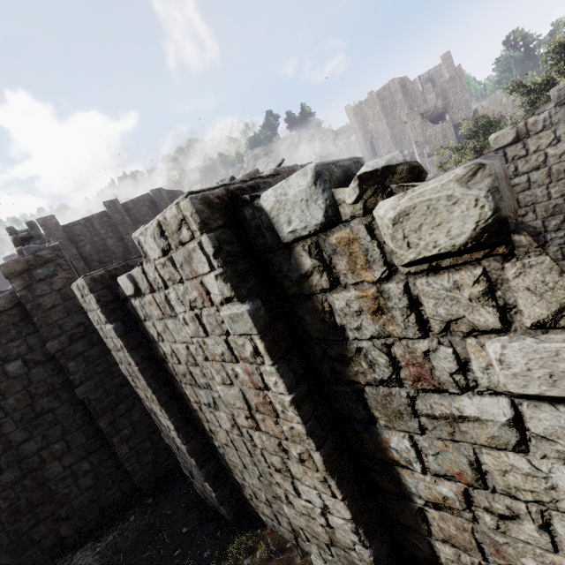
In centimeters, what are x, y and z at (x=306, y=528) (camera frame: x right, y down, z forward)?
(32, 320, 368)

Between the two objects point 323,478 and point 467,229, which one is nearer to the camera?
point 467,229

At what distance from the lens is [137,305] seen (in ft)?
17.2

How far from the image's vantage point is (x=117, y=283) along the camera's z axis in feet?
18.7

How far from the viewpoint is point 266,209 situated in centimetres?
232

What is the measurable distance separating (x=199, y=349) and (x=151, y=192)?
28.4 metres

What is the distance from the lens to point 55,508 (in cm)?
756

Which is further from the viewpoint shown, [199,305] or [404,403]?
[199,305]

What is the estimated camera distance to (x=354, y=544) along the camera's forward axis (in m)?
3.11

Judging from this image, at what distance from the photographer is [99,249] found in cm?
2517

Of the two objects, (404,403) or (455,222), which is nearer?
(455,222)

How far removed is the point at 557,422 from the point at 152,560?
28.2 feet

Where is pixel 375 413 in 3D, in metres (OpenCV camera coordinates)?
(0.86, 1.22, 2.62)

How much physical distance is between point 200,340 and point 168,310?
1.50m

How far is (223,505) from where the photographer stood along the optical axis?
6297 millimetres

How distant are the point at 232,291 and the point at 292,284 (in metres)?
0.54

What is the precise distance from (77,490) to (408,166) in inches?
433

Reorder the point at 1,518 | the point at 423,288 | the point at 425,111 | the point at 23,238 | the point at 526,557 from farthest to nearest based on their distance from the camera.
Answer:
the point at 425,111, the point at 23,238, the point at 1,518, the point at 526,557, the point at 423,288

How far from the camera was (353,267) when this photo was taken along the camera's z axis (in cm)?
211

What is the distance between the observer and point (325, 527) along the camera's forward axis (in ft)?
11.1

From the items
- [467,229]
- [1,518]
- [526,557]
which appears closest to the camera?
[467,229]

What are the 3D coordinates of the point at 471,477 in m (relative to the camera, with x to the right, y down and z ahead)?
(1.52, 1.56, 2.26)

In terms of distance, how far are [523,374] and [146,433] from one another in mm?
9655
